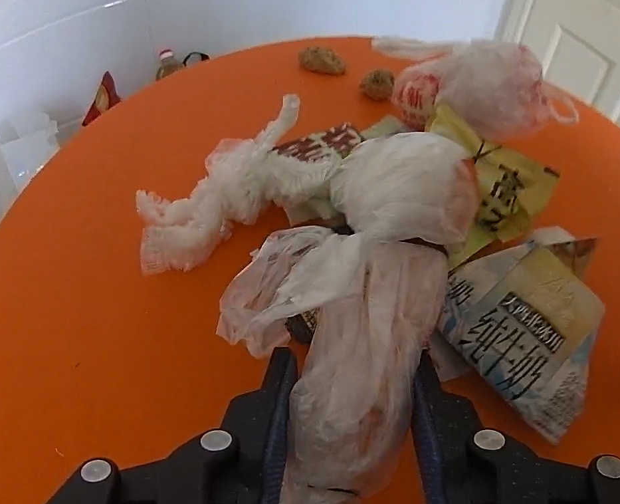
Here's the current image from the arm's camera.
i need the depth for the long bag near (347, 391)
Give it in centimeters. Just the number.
10.1
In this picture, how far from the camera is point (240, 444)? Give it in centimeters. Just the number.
8.2
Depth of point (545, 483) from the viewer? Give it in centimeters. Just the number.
5.9
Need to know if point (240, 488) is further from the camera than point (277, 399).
no
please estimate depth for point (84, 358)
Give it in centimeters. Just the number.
23.0
